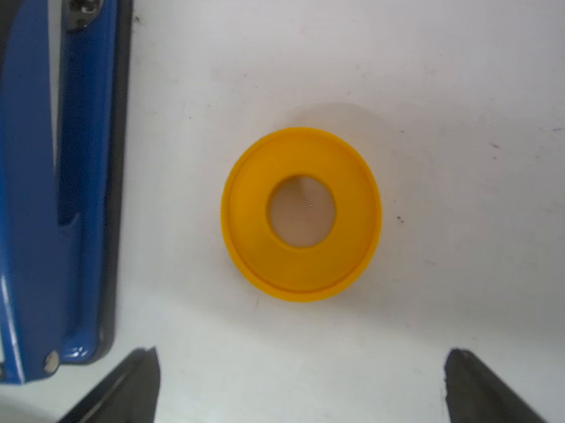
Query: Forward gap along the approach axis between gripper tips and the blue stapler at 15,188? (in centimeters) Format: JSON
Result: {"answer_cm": 2.3}
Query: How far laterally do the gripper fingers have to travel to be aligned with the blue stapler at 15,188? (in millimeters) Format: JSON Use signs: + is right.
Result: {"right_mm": -81}
